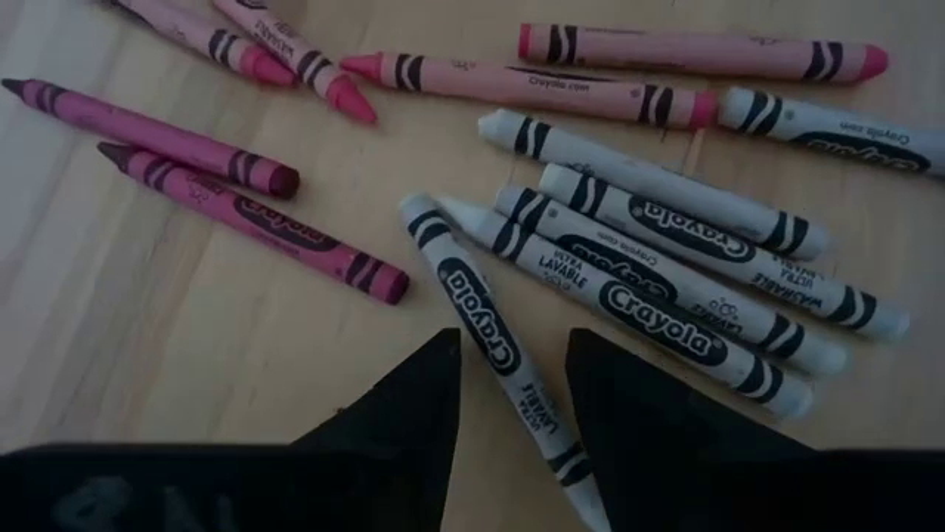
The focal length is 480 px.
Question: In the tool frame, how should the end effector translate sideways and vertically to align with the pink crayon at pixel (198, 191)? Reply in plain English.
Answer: It's 7.7 centimeters left and 3.4 centimeters up in the gripper's frame.

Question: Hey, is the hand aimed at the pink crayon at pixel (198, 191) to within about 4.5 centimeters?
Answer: No

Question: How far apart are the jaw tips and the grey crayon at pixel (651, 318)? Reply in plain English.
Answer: 3.0 centimeters.

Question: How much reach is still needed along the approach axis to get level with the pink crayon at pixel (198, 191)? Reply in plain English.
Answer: Still 1.8 centimeters.

